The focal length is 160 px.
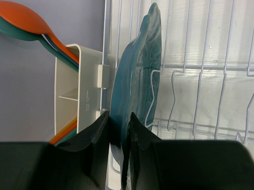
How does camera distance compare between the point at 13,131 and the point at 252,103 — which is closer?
the point at 13,131

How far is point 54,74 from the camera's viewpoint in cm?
21.6

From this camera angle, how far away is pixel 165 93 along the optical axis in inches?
11.42

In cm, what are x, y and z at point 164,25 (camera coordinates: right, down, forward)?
(7.1, -13.2, 28.0)

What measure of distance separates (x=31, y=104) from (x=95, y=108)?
0.08 metres

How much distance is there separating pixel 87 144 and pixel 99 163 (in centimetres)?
3.0

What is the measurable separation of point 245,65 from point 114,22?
24.5cm

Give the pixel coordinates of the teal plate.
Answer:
[140, 67]

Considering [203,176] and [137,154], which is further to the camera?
[137,154]

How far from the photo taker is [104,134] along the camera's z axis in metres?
0.11

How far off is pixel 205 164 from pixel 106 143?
9.9 centimetres

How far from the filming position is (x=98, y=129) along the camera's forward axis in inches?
3.88

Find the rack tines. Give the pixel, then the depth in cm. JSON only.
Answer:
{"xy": [198, 67], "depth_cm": 26.7}

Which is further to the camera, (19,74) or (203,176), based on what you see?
(19,74)

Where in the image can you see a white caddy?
(77, 91)

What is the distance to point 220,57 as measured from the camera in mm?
254

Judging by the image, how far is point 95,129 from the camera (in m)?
0.10

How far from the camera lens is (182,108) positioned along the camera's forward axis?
0.28m

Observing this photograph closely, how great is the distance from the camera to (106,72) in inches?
8.12

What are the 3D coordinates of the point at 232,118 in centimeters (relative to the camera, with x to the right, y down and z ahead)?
(17.8, 3.6, 25.6)
